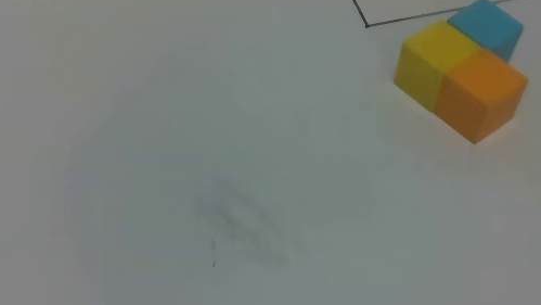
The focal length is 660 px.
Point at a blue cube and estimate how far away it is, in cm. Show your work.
Pixel: (482, 21)
Opposite edges: (465, 9), (516, 45)
Size in the image = √((516 - 465)² + (45 - 9)²) = 62 px
Real size ≈ 4.0 cm
Depth = focal length × real size / size in the image = 660 × 4.0 / 62 = 42.6 cm
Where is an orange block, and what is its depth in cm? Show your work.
Pixel: (482, 89)
Opposite edges: (455, 129), (503, 61)
Size in the image = √((503 - 455)² + (129 - 61)²) = 83 px
Real size ≈ 5.0 cm
Depth = focal length × real size / size in the image = 660 × 5.0 / 83 = 39.8 cm
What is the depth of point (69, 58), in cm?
47.0
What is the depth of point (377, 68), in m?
0.456
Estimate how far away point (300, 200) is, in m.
0.394
